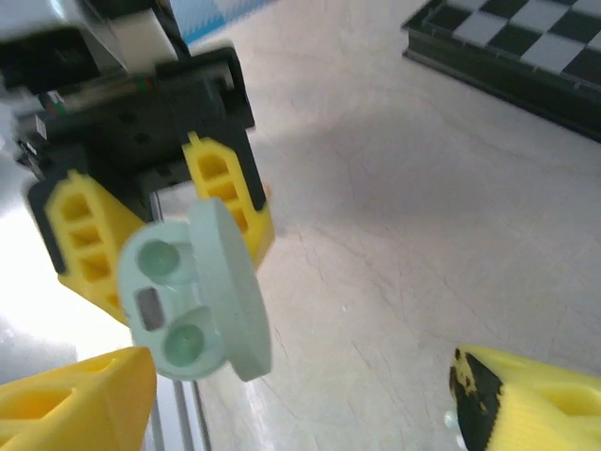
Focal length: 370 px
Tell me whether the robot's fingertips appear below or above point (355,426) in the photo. Above
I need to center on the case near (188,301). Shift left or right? Left
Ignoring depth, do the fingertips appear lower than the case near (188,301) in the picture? Yes
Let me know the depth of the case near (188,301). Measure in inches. 5 inches
